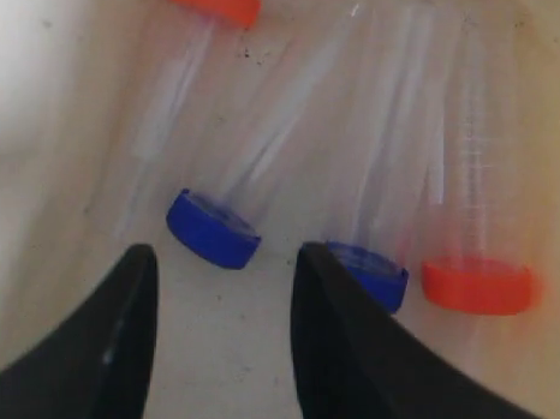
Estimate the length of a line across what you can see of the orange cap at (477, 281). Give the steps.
Physical size ≈ 1.9 cm
Endpoints: (476, 314), (479, 257)
Size in pixels = √((479 − 476)² + (314 − 257)²) = 57 px
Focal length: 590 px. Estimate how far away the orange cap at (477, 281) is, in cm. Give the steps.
Depth = focal length × physical size ÷ size in pixels = 590 × 1.9 ÷ 57 = 19.7 cm
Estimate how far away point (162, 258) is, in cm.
22.5
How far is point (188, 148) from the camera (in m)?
0.219
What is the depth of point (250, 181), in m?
0.217
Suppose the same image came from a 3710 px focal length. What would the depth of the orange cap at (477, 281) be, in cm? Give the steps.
Depth = focal length × physical size ÷ size in pixels = 3710 × 1.9 ÷ 57 = 123.7 cm
